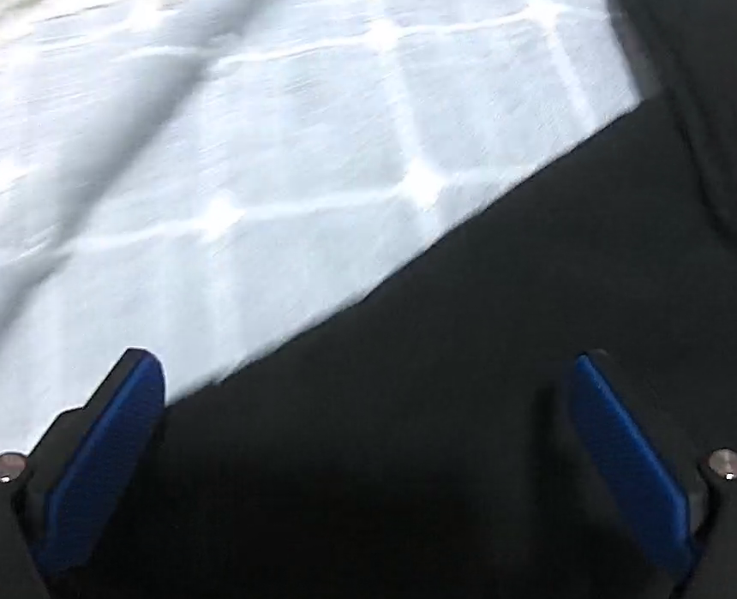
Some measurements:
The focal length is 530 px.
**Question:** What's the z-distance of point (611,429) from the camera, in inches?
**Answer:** 3.5 inches

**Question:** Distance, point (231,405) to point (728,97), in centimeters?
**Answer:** 18.1 centimeters

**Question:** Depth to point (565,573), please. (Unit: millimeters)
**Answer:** 108 millimeters

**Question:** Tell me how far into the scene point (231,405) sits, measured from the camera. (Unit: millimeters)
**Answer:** 123 millimeters

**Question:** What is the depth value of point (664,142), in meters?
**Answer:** 0.136 meters

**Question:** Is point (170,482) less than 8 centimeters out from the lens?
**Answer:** no

